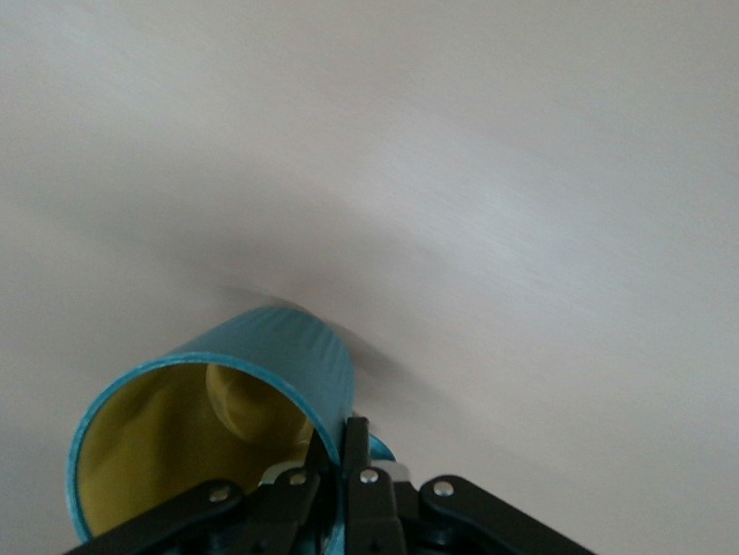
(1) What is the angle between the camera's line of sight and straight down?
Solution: 6°
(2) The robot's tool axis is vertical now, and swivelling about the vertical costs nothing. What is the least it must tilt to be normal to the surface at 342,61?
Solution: 0°
